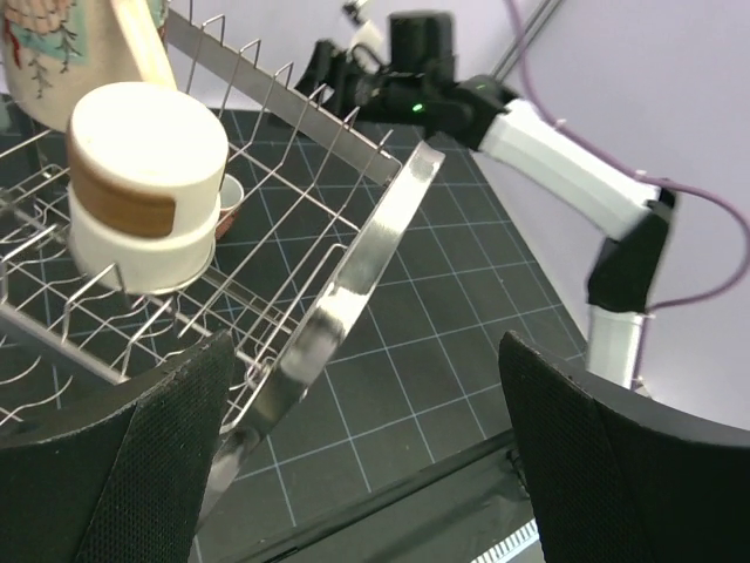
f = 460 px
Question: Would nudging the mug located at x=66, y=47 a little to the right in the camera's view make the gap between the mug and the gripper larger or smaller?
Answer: Smaller

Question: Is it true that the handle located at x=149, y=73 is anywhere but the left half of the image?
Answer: No

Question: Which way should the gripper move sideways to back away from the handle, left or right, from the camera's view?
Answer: Right

